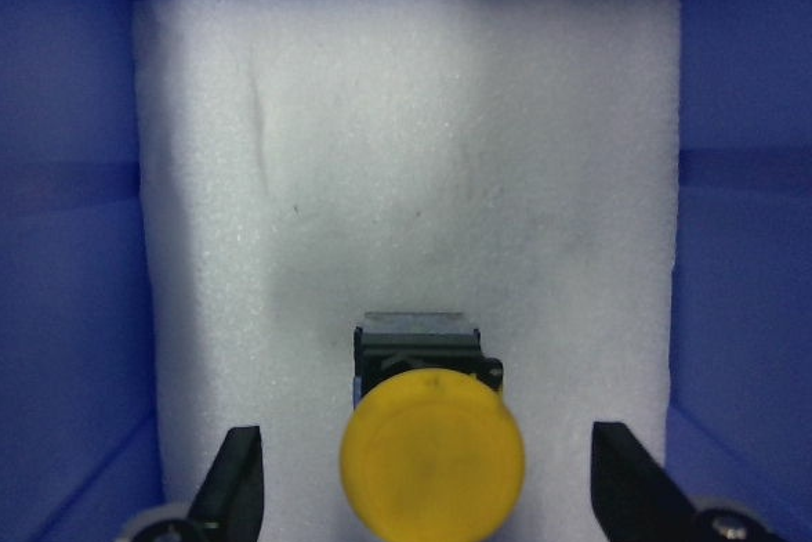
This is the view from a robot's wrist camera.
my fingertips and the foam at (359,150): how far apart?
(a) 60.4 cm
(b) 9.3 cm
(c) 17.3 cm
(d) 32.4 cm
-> b
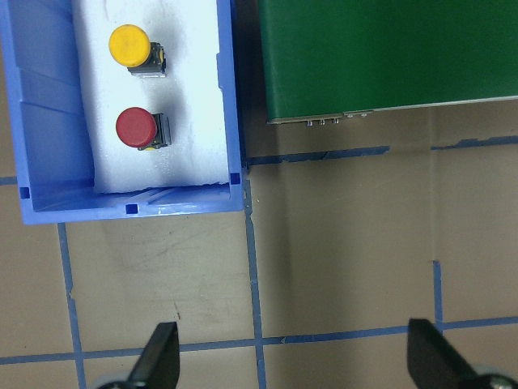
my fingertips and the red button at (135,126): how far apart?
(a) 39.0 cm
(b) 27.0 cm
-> b
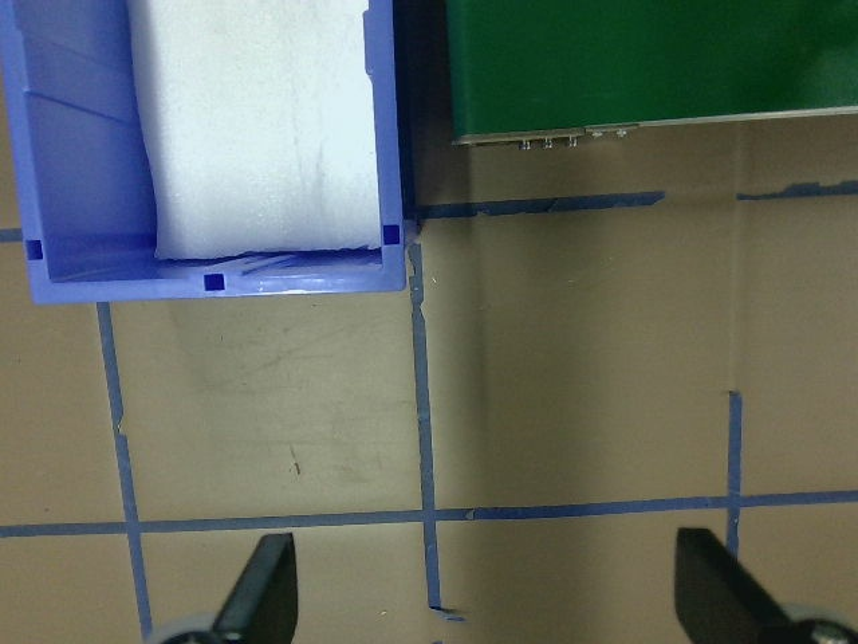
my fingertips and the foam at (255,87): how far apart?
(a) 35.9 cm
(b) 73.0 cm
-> a
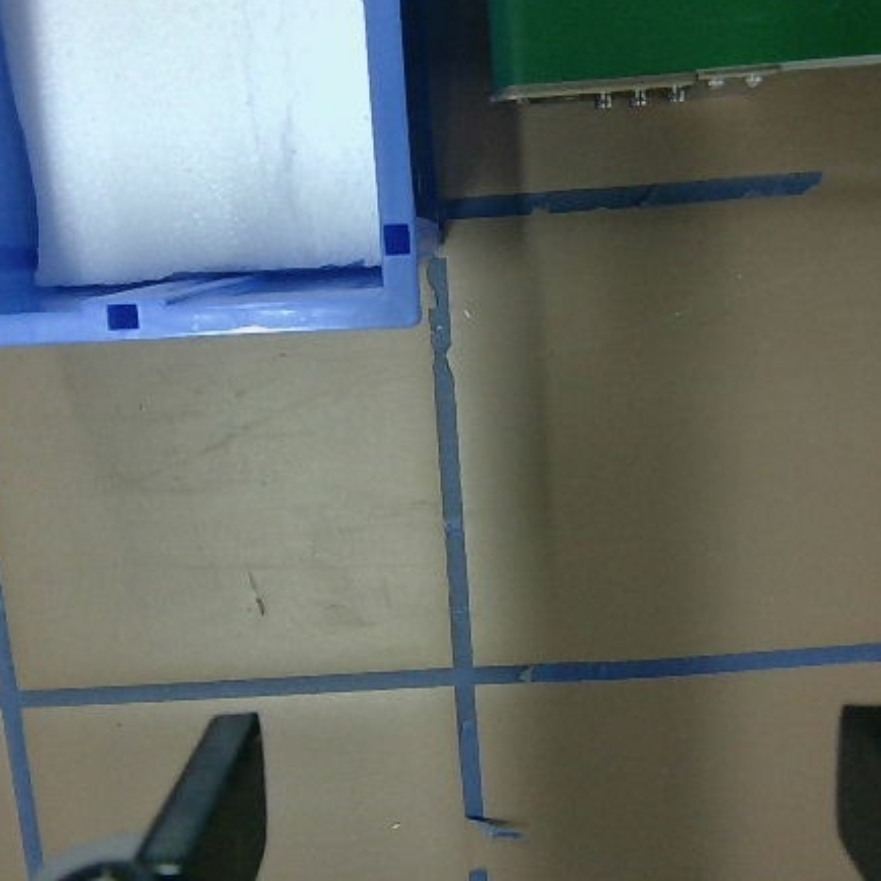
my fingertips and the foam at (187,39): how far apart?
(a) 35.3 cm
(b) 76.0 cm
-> a
